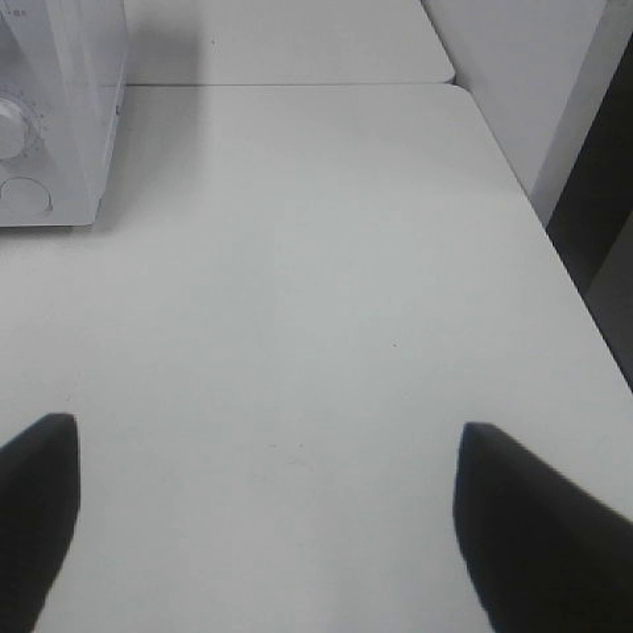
the microwave near (23,118) side relative to gripper (left/right): Left.
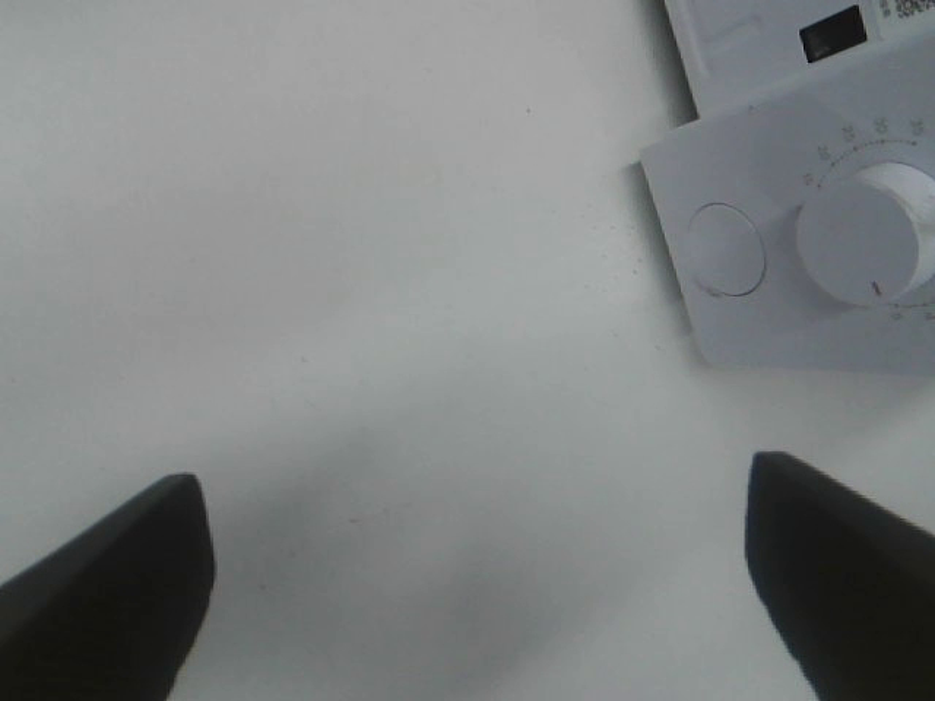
the round button near (726,249) side relative to gripper (left/right): Right.
